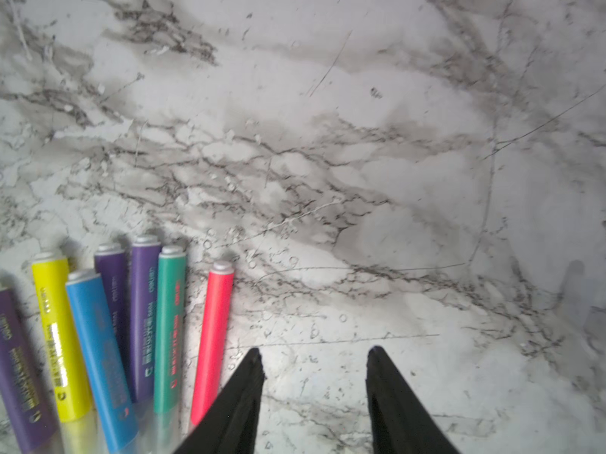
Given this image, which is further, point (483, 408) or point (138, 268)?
point (483, 408)

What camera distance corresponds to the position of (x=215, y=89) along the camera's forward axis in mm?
174

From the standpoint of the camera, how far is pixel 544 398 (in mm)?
195

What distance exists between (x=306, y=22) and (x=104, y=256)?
0.196 m

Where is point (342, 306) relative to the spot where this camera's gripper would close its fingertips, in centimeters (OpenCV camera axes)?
(2.3, 0.5, 8.9)

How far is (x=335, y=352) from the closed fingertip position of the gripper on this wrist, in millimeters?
99

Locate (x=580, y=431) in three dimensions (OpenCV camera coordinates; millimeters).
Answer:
(225, 155, 198)

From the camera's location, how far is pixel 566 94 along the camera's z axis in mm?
184

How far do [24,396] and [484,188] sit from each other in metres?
0.337

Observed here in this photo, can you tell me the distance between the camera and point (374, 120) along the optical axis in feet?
0.588

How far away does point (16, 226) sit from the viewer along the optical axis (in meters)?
0.175

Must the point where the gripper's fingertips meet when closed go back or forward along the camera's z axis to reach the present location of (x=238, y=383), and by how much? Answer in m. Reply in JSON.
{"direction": "back", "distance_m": 0.019}

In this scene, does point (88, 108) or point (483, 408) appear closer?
point (88, 108)

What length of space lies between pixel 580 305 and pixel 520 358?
6.4 centimetres

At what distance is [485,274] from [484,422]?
0.109 metres

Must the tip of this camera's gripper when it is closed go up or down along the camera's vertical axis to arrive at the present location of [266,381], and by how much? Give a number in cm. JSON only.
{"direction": "down", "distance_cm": 5.4}

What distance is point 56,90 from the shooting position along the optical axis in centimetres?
17.1

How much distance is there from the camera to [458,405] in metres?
0.192

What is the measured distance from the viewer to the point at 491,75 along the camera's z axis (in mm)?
181

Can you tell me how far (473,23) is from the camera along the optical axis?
179mm

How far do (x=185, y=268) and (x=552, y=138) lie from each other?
0.942 feet

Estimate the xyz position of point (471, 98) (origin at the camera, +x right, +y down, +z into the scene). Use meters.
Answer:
(0.127, -0.090, 0.181)

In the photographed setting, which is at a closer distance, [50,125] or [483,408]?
[50,125]

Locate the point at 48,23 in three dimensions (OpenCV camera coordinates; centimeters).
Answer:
(-16.2, -12.2, 16.9)

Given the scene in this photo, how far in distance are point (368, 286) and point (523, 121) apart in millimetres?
168
